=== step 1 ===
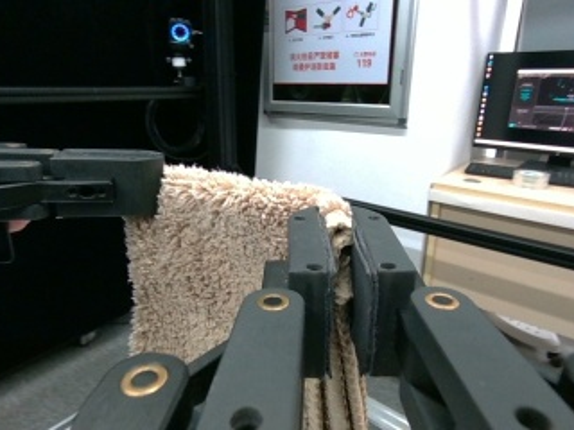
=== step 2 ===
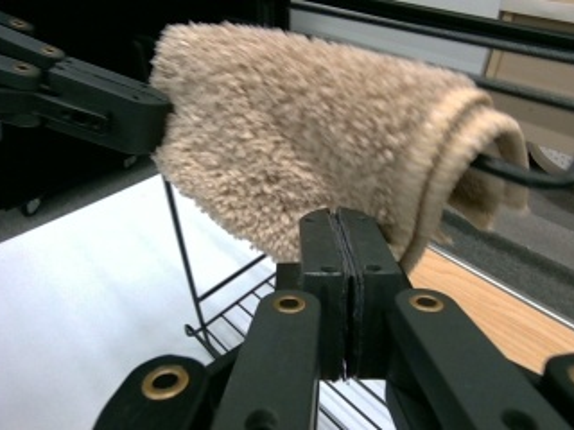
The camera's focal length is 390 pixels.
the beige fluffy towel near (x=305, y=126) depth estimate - 0.13 metres
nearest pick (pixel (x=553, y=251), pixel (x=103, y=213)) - Pixel (x=103, y=213)
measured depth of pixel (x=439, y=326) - 0.06 metres
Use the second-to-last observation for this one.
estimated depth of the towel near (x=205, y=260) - 0.16 metres
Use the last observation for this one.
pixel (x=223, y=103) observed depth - 0.14 metres
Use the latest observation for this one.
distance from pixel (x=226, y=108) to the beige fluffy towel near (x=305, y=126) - 0.03 metres
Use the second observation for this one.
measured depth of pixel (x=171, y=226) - 0.48 metres
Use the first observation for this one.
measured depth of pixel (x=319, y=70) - 1.42 metres
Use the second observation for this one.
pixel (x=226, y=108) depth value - 0.14 metres
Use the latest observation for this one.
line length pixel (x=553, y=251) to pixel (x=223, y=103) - 1.45 metres
